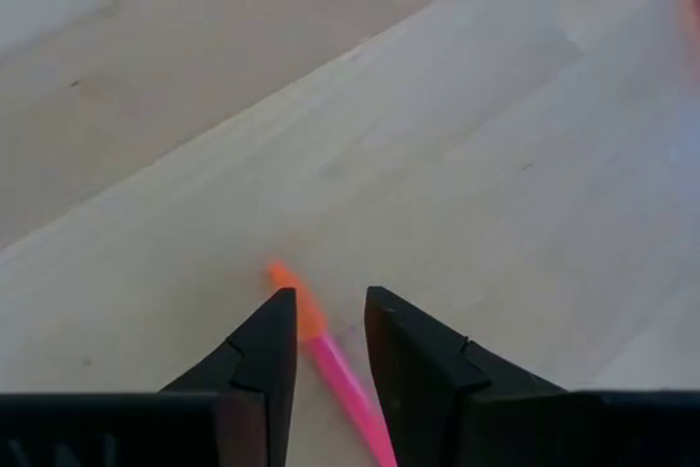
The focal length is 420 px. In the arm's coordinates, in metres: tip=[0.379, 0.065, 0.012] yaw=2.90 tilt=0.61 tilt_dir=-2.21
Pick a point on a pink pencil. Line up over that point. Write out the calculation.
Pink pencil: at (314, 336)
Spot straight below the gripper: (309, 312)
Offset right in the picture: about 0.002 m
Offset up in the picture: about -0.007 m
Picture right, in the arm's axes = (cos(yaw), sin(yaw)) = (cos(2.90), sin(2.90)) = (-0.971, 0.239)
Picture up, in the arm's axes = (-sin(yaw), cos(yaw)) = (-0.239, -0.971)
Move = offset right * picture right + offset up * picture up = 0.002 * (-0.971, 0.239) + (-0.007) * (-0.239, -0.971) = (0.000, 0.007) m
Target = tip + move = (0.379, 0.065) + (0.000, 0.007) = (0.379, 0.072) m
Length of the move = sqrt(0.000^2 + 0.007^2) = 0.007 m
Lined up to begin with (within 0.02 m)? 0.007 < 0.02, so yes
